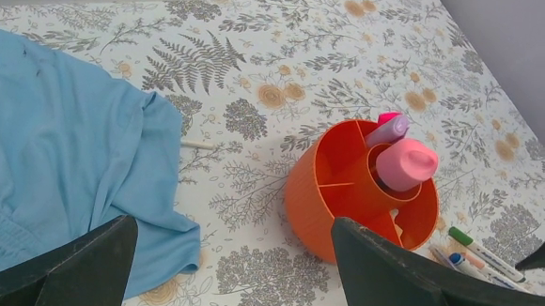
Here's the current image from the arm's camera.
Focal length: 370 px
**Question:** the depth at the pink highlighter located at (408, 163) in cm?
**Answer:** 31.3 centimetres

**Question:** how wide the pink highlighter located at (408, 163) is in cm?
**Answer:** 4.8 centimetres

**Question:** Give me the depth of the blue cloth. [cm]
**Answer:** 35.1 centimetres

